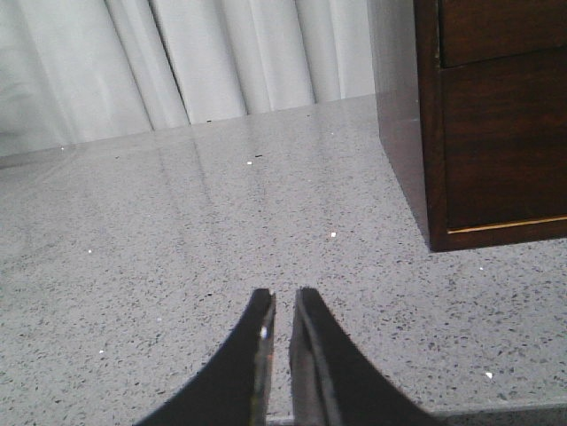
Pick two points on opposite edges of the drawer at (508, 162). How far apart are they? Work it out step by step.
Physical size ≈ 9.9 cm
Edges: (503, 58), (511, 221)
Size in the image = √((511 - 503)² + (221 - 58)²) = 163 px
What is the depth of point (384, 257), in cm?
29.1
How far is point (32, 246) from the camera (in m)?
0.431
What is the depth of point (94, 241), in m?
0.410
